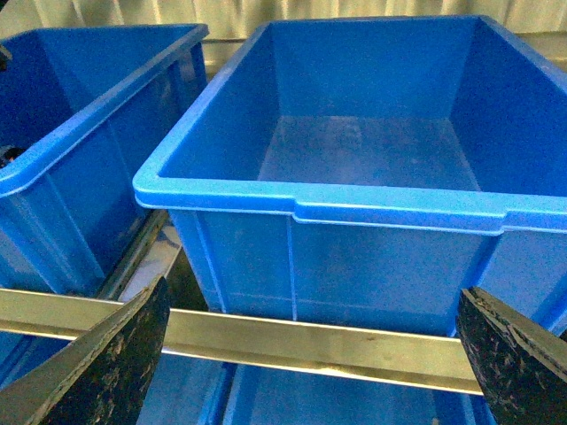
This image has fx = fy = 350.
Prompt: If the gripper moves 0.3 metres in the direction it points, is it still short of the box at (310, 208), or not?
(A) No (B) Yes
Response: A

Prompt: my fingertips and the metal rail at (310, 345), less than 0.45 metres apart?
(A) No (B) Yes
Response: B

